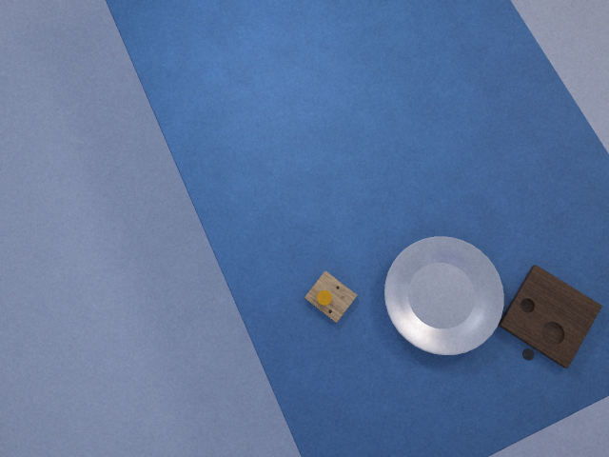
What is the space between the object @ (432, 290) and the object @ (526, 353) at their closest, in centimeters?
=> Roughly 7 cm
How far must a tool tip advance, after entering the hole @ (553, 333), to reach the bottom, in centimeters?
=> Roughly 1 cm
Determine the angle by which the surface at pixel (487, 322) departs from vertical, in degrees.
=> Roughly 61 degrees
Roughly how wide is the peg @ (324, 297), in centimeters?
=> Roughly 3 cm
